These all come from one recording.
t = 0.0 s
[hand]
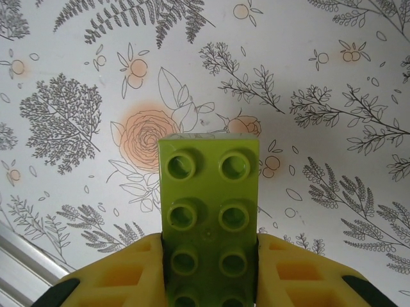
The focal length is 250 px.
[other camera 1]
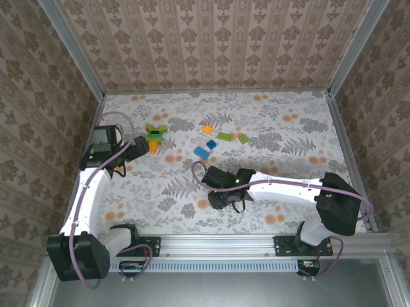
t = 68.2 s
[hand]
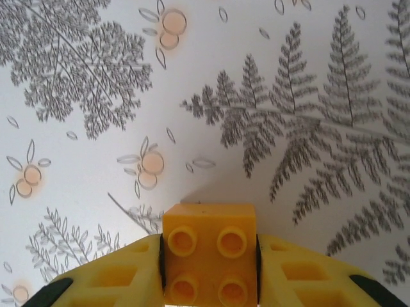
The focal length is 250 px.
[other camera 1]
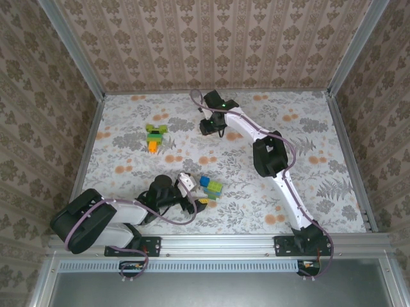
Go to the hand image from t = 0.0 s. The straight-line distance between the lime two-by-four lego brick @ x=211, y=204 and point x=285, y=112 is 9 centimetres.
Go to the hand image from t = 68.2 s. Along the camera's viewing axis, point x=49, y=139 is 12 centimetres out.
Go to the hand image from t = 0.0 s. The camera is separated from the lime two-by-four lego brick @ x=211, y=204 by 8 centimetres.
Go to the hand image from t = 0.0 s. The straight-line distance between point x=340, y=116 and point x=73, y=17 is 17 centimetres.
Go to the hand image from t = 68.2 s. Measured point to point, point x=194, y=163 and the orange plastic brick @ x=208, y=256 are 4 centimetres apart.
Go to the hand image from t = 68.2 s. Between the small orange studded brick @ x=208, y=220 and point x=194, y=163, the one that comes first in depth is the small orange studded brick @ x=208, y=220.
